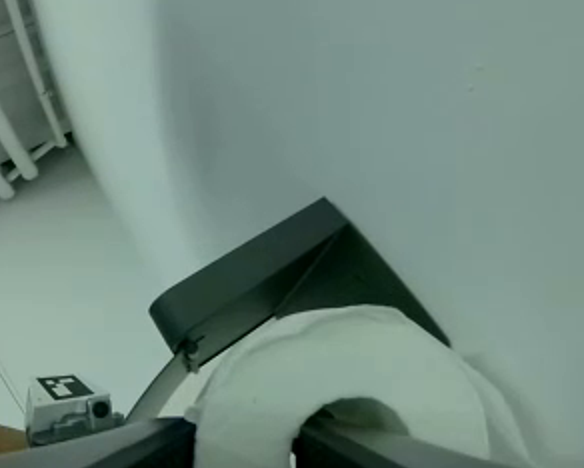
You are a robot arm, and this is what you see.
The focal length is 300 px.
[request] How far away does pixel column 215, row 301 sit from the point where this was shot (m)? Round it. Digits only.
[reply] 0.12
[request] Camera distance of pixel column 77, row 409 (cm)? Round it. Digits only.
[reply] 23
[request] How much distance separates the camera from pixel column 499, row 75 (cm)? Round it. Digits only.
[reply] 8
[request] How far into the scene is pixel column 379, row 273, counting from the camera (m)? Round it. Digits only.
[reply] 0.15
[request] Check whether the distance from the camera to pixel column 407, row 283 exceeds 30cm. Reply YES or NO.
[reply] NO.
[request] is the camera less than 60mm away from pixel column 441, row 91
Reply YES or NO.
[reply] NO.
